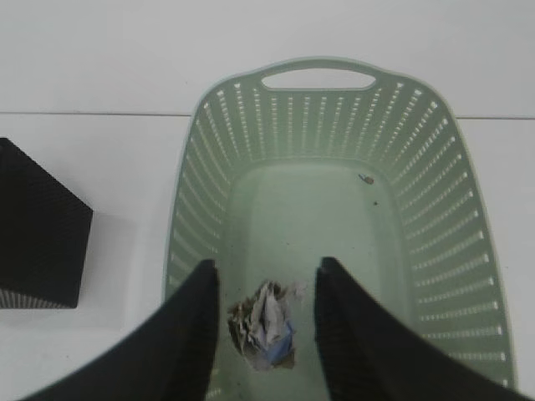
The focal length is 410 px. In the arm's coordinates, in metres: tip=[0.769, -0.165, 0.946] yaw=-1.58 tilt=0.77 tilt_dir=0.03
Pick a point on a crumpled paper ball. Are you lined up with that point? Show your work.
Crumpled paper ball: at (263, 334)
Spot straight below the gripper: (271, 303)
Error right in the image ≈ -0.005 m
Error up in the image ≈ -0.019 m
Image right, in the arm's axes = (cos(yaw), sin(yaw)) = (cos(-1.58), sin(-1.58)) = (-0.009, -1.000)
Image up, in the arm's axes = (-sin(yaw), cos(yaw)) = (1.000, -0.009)
Move = error right · image right + error up · image up = -0.005 · (-0.009, -1.000) + (-0.019) · (1.000, -0.009) = (-0.019, 0.005) m
Goal = tip + move = (0.769, -0.165) + (-0.019, 0.005) = (0.750, -0.160) m
Distance to move = √((-0.019)² + 0.005²) = 0.01965 m
Lined up (within 0.02 m)? 0.01965 < 0.02, so yes
